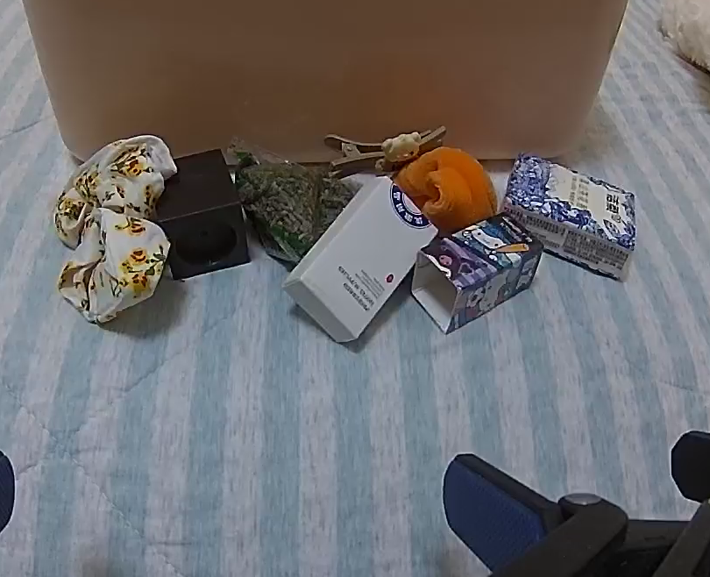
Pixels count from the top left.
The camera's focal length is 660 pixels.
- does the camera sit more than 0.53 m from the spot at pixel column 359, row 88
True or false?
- false
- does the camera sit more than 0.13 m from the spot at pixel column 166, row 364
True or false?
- true
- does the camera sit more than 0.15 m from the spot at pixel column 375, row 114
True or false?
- true
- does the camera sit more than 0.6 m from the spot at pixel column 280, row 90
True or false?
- false
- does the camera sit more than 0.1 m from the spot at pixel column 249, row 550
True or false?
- true
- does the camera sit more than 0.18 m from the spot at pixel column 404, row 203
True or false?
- true
